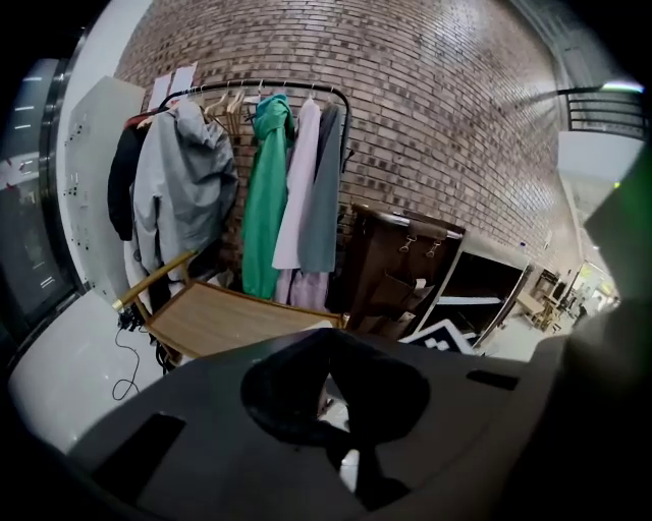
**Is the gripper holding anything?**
Nothing that can be clearly seen.

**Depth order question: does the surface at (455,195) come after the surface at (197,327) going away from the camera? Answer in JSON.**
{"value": true}

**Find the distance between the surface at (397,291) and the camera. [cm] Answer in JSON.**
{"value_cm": 47.5}

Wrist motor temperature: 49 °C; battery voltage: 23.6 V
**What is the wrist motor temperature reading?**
The wrist motor temperature is 49 °C.

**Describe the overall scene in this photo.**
A wide-angle view shows an indoor space with clothes on hangers along a dark metal rack in front of a brick wall. A wooden chair or similar wooden piece stands in front of the rack, with a brown cabinet-like item to the right. Dark parts of the gripper fill the bottom of the view.

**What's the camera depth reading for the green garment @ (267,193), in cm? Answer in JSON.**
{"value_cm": 41.7}

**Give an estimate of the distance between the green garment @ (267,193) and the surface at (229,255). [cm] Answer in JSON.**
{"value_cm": 73.5}

